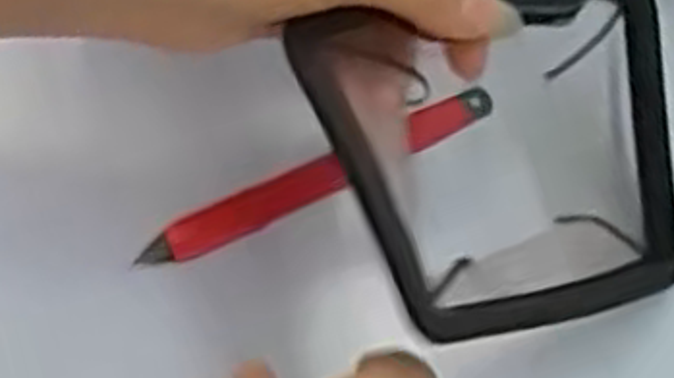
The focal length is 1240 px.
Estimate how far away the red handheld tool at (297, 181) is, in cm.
43.1
